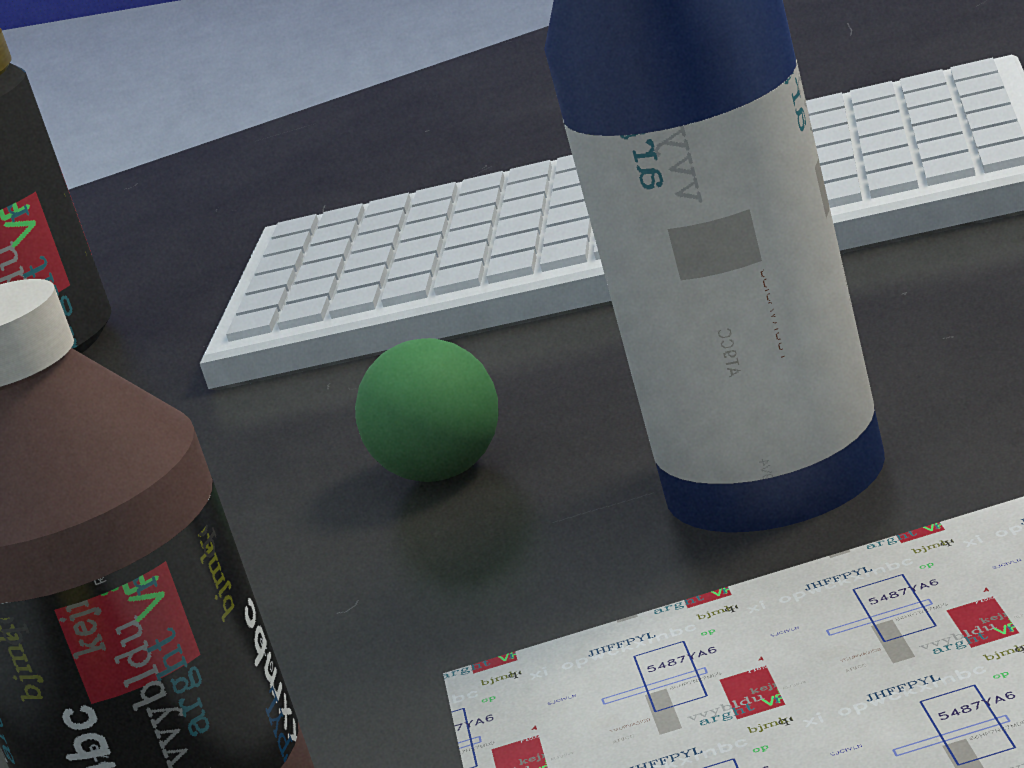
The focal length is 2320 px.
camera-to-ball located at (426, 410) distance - 672 millimeters
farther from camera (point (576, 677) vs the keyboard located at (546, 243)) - the keyboard located at (546, 243)
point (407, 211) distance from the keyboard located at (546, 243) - 99 millimeters
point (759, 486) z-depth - 610 millimeters
